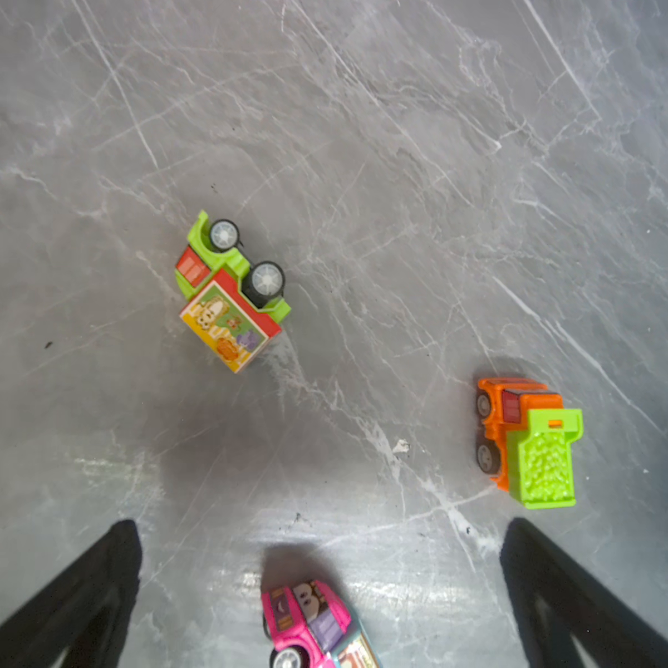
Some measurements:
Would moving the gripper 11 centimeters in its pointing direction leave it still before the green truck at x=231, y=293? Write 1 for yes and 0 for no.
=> 0
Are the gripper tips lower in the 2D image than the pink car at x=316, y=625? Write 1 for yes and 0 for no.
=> 0.
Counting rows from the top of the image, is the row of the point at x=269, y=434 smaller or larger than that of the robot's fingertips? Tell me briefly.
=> The row number is smaller for the point at x=269, y=434.
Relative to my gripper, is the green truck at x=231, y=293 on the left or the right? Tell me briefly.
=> Left.
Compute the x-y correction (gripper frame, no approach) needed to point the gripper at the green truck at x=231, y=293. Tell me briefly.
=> It's 3.2 centimeters to the left and 3.7 centimeters up.
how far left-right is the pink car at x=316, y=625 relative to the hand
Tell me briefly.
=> My estimate is 0.2 centimeters to the left.
